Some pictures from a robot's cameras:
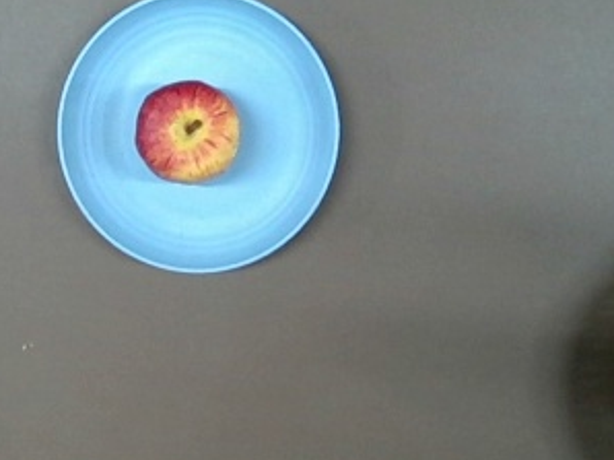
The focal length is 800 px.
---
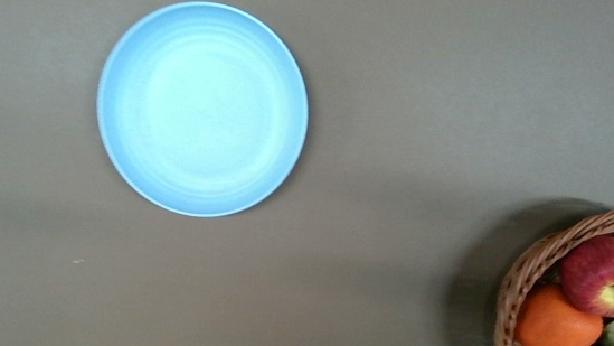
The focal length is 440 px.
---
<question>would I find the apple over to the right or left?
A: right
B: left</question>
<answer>A</answer>
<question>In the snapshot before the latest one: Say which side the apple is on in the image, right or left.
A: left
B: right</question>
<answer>A</answer>
